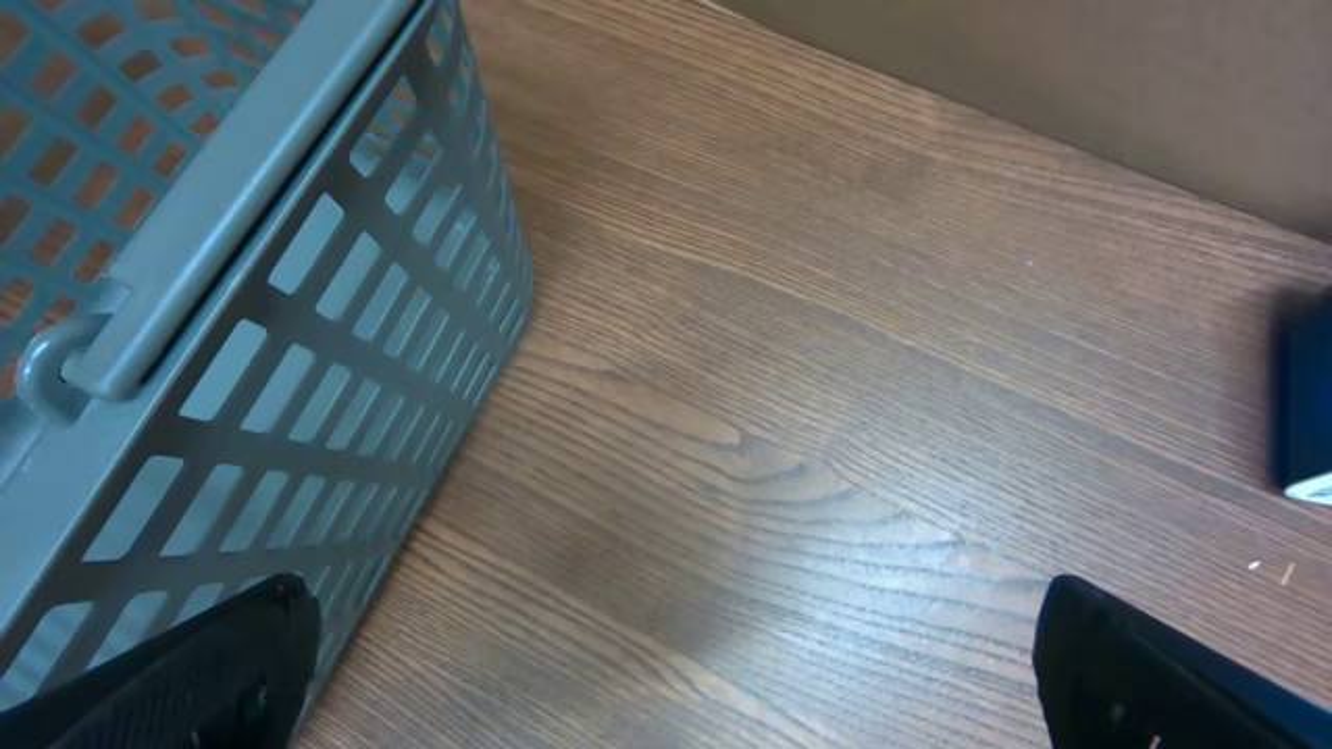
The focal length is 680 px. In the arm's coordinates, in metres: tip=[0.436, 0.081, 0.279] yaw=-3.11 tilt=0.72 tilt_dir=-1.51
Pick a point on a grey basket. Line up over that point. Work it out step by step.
Grey basket: pixel (246, 383)
Going straight down, the gripper lands at: (678, 575)
Error right in the image ≈ -0.104 m
Error up in the image ≈ 0.047 m
Image right, in the arm's axes = (cos(yaw), sin(yaw)) = (cos(-3.11), sin(-3.11)) = (-1.000, -0.032)
Image up, in the arm's axes = (-sin(yaw), cos(yaw)) = (0.032, -1.000)
Move = error right · image right + error up · image up = -0.104 · (-1.000, -0.032) + 0.047 · (0.032, -1.000) = (0.106, -0.044) m
New position = tip + move = (0.436, 0.081) + (0.106, -0.044) = (0.542, 0.037) m
Length of the move = √(0.106² + (-0.044)²) = 0.115 m
Lined up before the move (within 0.02 m)? 0.115 ≥ 0.02, so no
